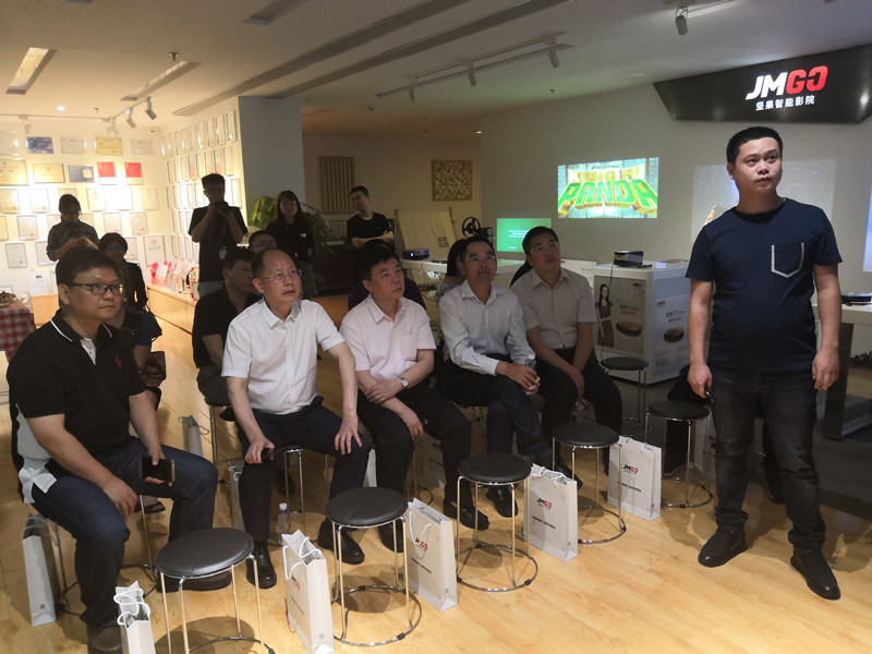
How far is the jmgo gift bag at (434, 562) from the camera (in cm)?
265.7
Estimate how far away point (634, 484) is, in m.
3.184
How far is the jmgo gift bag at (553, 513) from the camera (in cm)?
294.2
